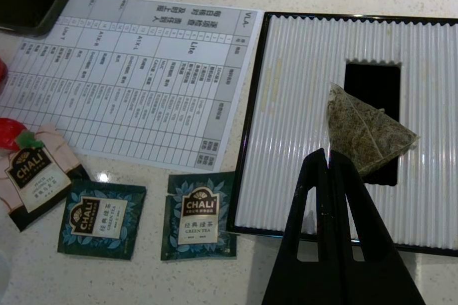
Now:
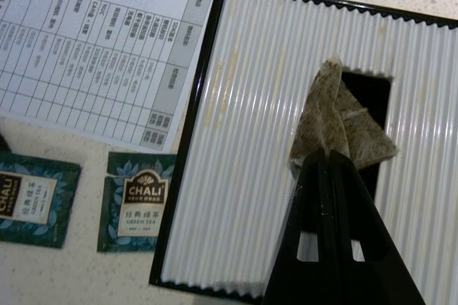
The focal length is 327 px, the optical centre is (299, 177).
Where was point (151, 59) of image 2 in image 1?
[201, 97]
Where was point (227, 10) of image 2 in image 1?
[271, 33]
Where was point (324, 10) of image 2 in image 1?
[343, 24]
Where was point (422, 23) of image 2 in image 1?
[419, 23]
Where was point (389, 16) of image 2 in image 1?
[393, 22]
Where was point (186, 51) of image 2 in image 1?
[229, 88]
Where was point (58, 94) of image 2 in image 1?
[128, 133]
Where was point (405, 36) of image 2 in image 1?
[407, 35]
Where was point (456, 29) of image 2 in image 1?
[446, 24]
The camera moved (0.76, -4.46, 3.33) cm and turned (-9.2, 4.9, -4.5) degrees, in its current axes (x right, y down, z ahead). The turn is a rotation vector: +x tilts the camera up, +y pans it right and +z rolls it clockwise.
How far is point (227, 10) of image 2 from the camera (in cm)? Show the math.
Same point in image 1: (271, 33)
Lens distortion: small
With the camera's turn undone = (271, 33) rotated by (9.2, -4.9, 4.5) degrees = (253, -40)
Disparity in y = -40 - 10 = -50 px
Pixels from centre = -40 - 177 = -217 px
Depth = (focal length * move down - pixels from centre * move ahead) / disparity = (327 * (-4.46) - (-217) * 3.33) / (-50) = (-1458.42 - (-722.61)) / (-50) = -735.81 / (-50) = 14.7 cm
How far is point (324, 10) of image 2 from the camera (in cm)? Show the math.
Same point in image 1: (343, 24)
Lens distortion: small
With the camera's turn undone = (343, 24) rotated by (9.2, -4.9, 4.5) degrees = (333, -41)
Disparity in y = -41 - 10 = -51 px
Pixels from centre = -41 - 177 = -218 px
Depth = (focal length * move down - pixels from centre * move ahead) / disparity = (327 * (-4.46) - (-218) * 3.33) / (-51) = (-1458.42 - (-725.94)) / (-51) = -732.48 / (-51) = 14.4 cm
